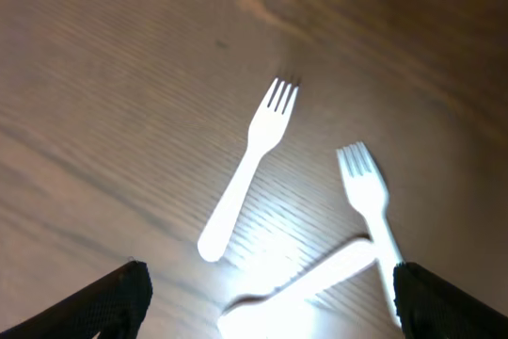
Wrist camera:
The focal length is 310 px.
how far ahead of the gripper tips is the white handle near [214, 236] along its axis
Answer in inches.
5.5 in forward.
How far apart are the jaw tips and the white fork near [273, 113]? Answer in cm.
It's 15.9 cm.
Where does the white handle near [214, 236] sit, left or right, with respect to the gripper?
Left, that's it.
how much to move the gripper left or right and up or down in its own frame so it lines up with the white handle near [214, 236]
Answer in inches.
It's 1.8 in left and 3.7 in down in the gripper's frame.
